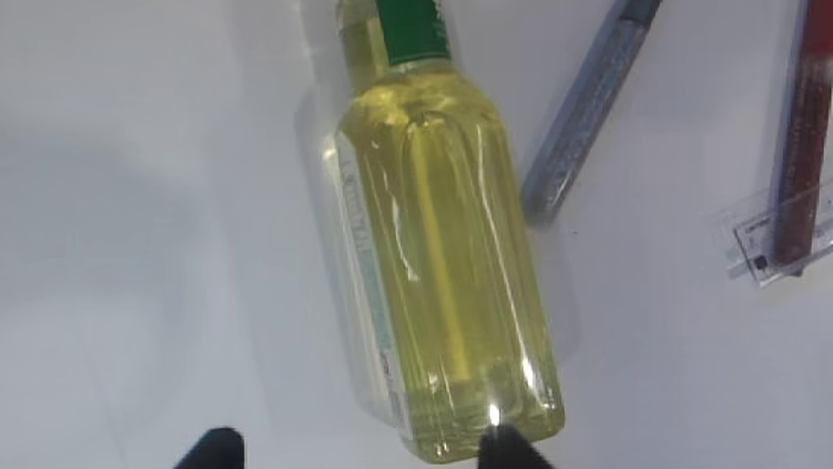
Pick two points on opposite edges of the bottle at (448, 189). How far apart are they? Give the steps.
Physical span ≈ 6.4 cm
Edges: (346, 212), (513, 176)
Span in pixels = √((513 − 346)² + (212 − 176)²) = 171 px
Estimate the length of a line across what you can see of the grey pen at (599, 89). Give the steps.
Physical span ≈ 1.8 cm
Edges: (579, 79), (615, 97)
Span in pixels = √((615 − 579)² + (97 − 79)²) = 40 px
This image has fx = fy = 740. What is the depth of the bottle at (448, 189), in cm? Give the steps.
Distance = focal length × physical span / span in pixels = 740 × 6.4 / 171 = 27.7 cm
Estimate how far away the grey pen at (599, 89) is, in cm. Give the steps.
Distance = focal length × physical span / span in pixels = 740 × 1.8 / 40 = 33.3 cm
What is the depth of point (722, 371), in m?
0.340
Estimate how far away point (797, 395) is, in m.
0.344
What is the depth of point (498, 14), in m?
0.329
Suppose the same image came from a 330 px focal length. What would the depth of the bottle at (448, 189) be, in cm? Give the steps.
Distance = focal length × physical span / span in pixels = 330 × 6.4 / 171 = 12.4 cm
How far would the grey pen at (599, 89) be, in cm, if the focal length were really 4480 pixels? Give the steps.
Distance = focal length × physical span / span in pixels = 4480 × 1.8 / 40 = 201.6 cm
